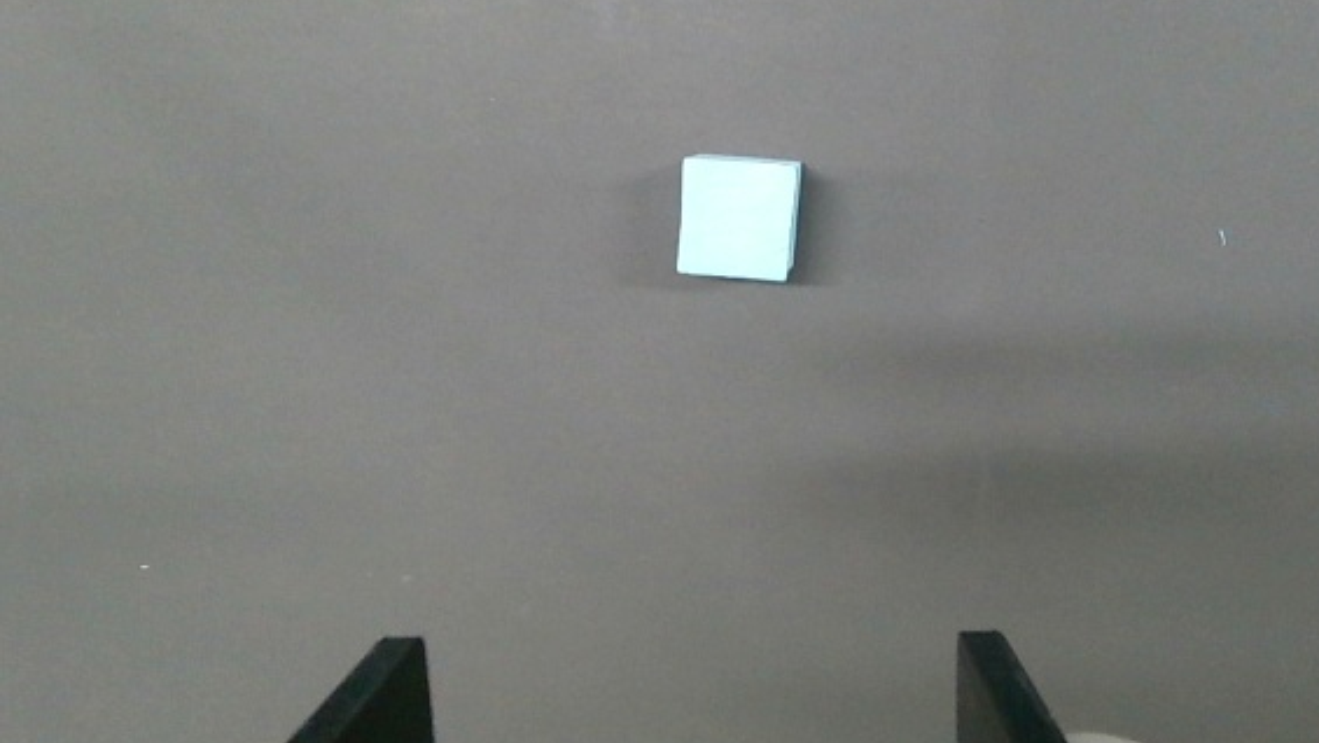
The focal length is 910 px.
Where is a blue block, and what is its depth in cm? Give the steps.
Location: (741, 216)
Endpoints: (677, 214), (800, 223)
Apparent size = √((800 − 677)² + (223 − 214)²) = 123 px
True size ≈ 6.3 cm
Distance = focal length × true size / apparent size = 910 × 6.3 / 123 = 46.6 cm
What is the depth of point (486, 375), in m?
0.56
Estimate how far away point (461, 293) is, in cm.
55.2
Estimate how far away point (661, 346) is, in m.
0.55
